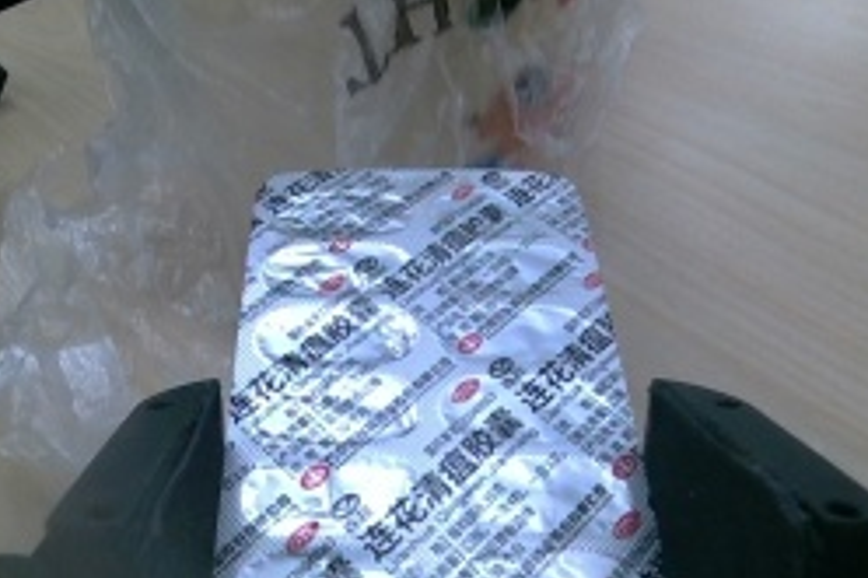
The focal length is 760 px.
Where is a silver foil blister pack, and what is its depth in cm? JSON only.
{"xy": [435, 527], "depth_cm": 9.1}
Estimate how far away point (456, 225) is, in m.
0.123
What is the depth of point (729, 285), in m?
0.250
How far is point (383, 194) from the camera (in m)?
0.131
